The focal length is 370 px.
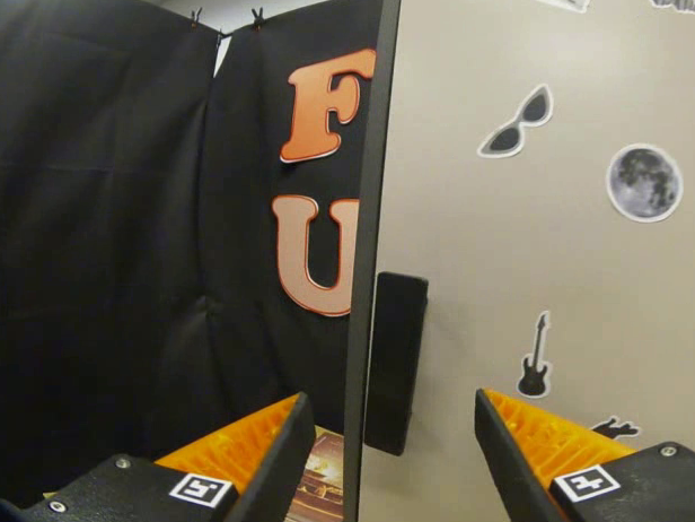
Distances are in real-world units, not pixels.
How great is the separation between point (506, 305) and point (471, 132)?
0.413ft

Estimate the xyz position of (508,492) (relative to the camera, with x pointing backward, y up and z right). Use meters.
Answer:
(-0.084, -0.085, 0.047)

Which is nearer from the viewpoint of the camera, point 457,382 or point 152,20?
point 457,382

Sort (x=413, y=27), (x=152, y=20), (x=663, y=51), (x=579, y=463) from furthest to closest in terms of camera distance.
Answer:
(x=152, y=20) > (x=413, y=27) > (x=663, y=51) > (x=579, y=463)

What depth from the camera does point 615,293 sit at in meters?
0.163

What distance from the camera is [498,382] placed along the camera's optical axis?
0.691 feet

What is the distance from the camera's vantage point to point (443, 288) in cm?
22.6

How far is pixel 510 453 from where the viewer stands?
0.090 metres

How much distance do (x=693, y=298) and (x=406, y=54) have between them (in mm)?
271

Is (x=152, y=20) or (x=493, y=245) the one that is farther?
(x=152, y=20)

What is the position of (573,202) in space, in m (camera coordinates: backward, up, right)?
(-0.174, 0.036, 0.129)

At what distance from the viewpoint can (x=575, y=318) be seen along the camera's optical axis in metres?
0.179

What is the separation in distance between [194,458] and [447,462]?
0.730 ft

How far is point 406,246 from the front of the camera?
23.9 centimetres

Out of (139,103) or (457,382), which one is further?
(139,103)

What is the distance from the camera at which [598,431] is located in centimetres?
17.0

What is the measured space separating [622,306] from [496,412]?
0.114 m

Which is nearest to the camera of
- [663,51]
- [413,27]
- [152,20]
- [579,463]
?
[579,463]

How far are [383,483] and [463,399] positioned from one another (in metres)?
0.148

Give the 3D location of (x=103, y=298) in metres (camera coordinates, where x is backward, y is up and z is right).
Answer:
(-0.820, -0.132, -0.673)

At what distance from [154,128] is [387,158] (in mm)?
860

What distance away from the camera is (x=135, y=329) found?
83.0cm

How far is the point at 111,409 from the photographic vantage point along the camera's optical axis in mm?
857
